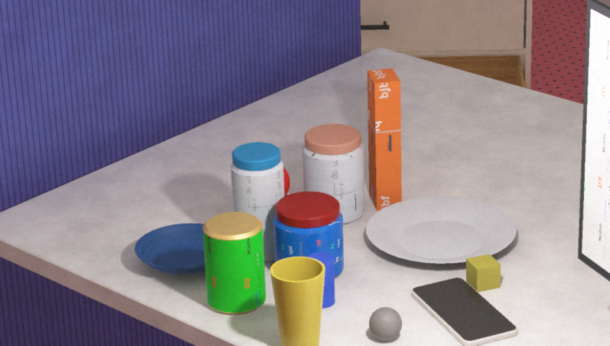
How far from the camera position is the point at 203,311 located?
2.218m

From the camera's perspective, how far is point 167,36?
2.735m

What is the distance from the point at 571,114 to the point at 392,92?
0.467 metres

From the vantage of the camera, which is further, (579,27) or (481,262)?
(579,27)

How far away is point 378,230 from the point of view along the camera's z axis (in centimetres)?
237.8

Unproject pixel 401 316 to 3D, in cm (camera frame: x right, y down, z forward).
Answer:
(11.9, 17.7, 219.1)

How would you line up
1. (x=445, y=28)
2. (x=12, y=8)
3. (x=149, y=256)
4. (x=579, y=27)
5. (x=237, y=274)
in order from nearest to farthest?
(x=237, y=274), (x=149, y=256), (x=12, y=8), (x=445, y=28), (x=579, y=27)

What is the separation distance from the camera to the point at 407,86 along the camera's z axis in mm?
2882

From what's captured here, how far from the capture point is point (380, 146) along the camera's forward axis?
2.426m

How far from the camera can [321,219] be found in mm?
2237

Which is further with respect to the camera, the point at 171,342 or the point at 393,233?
the point at 171,342

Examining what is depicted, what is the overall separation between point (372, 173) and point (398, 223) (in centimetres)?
9.3

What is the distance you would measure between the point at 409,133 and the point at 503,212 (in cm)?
34.2

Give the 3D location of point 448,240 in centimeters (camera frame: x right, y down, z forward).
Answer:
(19.1, 9.0, 236.8)

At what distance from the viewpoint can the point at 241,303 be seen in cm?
219.9

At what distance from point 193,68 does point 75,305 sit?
414 mm

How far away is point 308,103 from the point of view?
2831 millimetres
